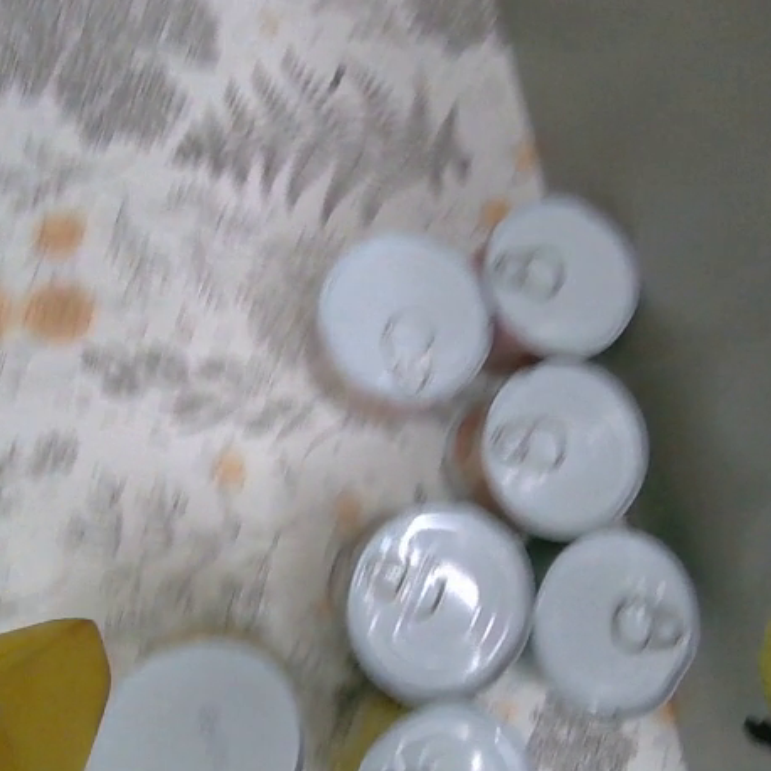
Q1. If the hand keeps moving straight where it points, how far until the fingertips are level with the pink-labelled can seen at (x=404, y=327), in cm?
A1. 19.2

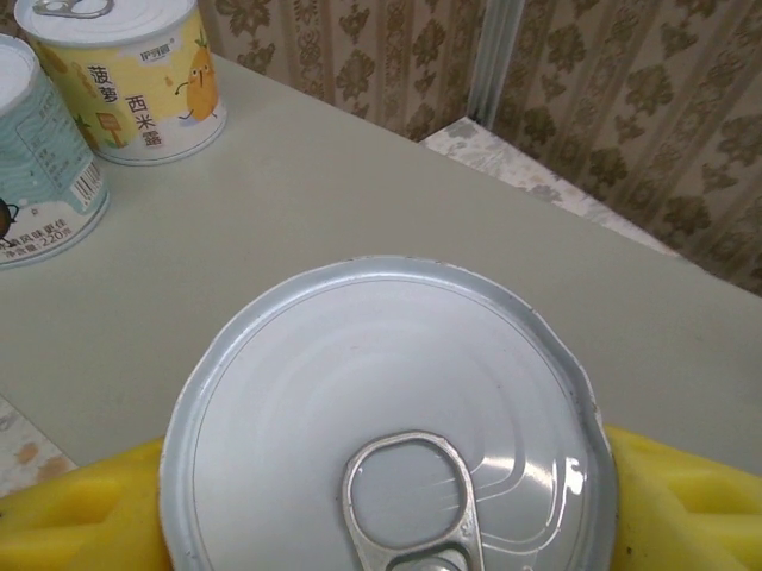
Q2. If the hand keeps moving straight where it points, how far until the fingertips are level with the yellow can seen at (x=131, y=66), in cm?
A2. 14.8

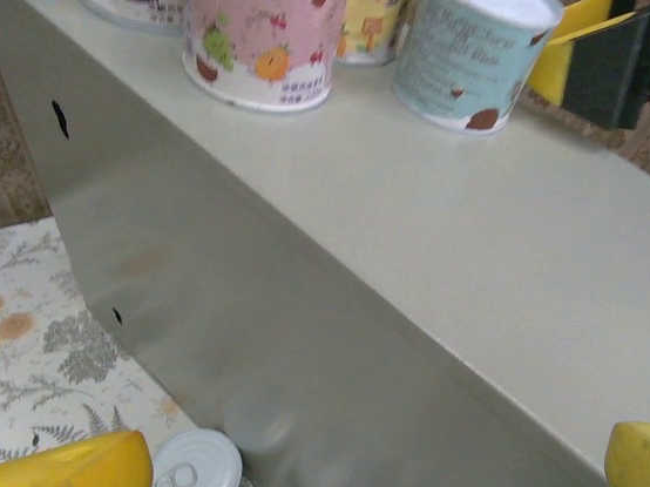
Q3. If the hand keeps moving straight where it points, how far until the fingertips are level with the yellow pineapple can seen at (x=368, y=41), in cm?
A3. 22.4

